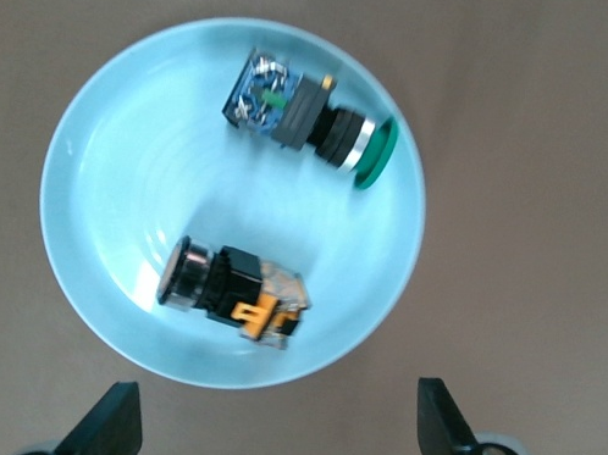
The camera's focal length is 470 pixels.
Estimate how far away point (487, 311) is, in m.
0.283
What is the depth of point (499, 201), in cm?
26.9
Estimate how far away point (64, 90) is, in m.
0.227
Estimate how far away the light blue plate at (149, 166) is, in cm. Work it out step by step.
Real size ≈ 18.4 cm
Opposite edges: (40, 203), (424, 203)
Size in the image = 424 - 40 = 384 px
Distance from the camera = focal length × real size / size in the image = 470 × 18.4 / 384 = 22.5 cm
